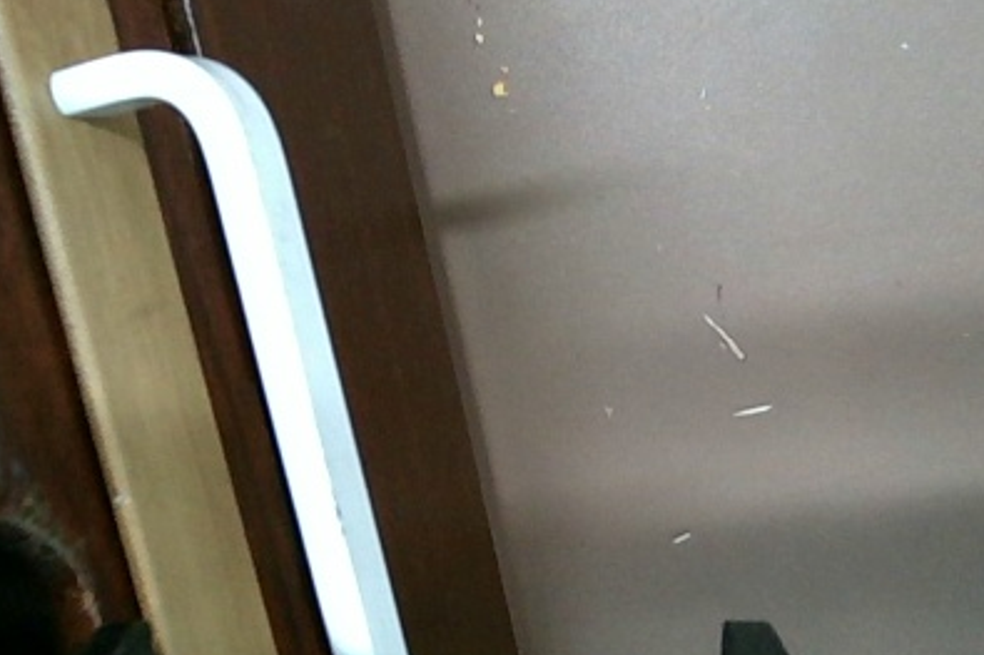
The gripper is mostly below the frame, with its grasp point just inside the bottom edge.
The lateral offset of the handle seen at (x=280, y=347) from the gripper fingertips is 2.4 centimetres left.
